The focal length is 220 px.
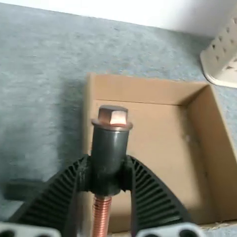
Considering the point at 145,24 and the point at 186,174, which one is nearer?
the point at 186,174

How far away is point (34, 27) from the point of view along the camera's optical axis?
31.6 cm

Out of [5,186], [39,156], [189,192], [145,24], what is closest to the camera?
[5,186]

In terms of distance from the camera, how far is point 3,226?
67 mm

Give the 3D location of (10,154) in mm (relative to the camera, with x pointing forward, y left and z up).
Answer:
(221, 107, -36)

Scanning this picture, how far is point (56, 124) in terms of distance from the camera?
0.251 meters

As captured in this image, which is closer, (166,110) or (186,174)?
(186,174)

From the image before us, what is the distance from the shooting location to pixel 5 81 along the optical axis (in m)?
0.261

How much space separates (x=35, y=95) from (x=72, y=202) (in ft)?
0.663

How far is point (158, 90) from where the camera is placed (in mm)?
277

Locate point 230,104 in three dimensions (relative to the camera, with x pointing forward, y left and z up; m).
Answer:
(0.350, -0.175, 0.022)

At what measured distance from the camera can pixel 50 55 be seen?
299mm

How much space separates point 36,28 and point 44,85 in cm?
9.9

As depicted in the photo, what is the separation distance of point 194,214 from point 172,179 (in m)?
0.041

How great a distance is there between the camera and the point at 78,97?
278 mm

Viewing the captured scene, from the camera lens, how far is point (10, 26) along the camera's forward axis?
304 millimetres

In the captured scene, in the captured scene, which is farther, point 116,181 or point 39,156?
point 39,156

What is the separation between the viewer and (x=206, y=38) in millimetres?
428

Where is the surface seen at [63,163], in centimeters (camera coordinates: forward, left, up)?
(23.0, 5.7, -4.7)

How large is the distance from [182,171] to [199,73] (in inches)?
7.23

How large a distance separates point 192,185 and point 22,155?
7.41 inches

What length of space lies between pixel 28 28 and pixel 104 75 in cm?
15.4

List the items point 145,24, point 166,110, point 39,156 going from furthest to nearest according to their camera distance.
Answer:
point 145,24 → point 166,110 → point 39,156
